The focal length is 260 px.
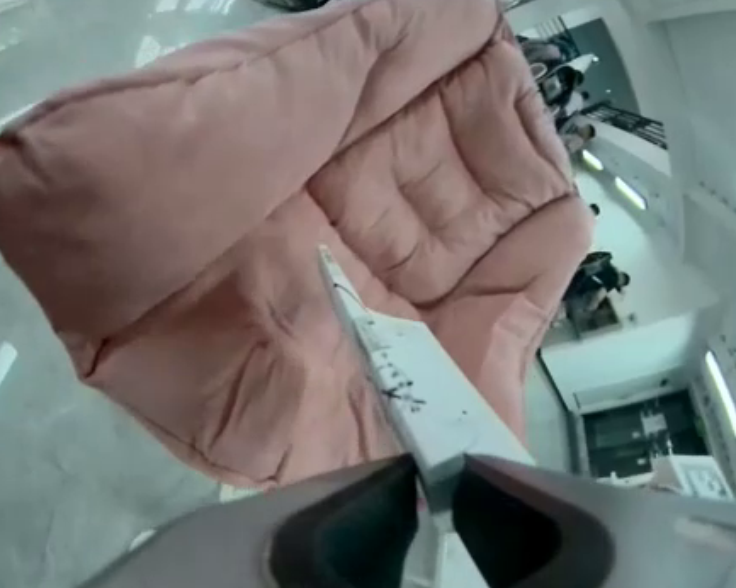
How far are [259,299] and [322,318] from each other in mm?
107

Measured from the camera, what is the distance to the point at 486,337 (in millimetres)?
393

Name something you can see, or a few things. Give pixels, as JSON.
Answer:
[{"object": "book", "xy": [408, 403]}]

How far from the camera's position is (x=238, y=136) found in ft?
0.577

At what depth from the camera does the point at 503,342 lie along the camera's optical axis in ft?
1.274

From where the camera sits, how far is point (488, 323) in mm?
414

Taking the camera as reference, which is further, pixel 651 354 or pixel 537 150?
pixel 651 354

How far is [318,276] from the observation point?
38.9 centimetres

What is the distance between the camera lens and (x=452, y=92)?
14.86 inches

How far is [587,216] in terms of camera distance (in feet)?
1.517

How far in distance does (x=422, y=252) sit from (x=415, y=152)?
0.596ft

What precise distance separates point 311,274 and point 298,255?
3.4 centimetres

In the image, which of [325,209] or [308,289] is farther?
[325,209]

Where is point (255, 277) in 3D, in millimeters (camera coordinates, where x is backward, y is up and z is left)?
(-296, 20, 129)

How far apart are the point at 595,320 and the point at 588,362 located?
63.6cm

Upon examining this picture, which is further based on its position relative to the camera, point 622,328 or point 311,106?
point 622,328

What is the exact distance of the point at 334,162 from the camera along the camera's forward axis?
38.9cm

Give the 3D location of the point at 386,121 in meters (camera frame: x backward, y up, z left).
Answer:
(-0.388, 0.282, -0.020)
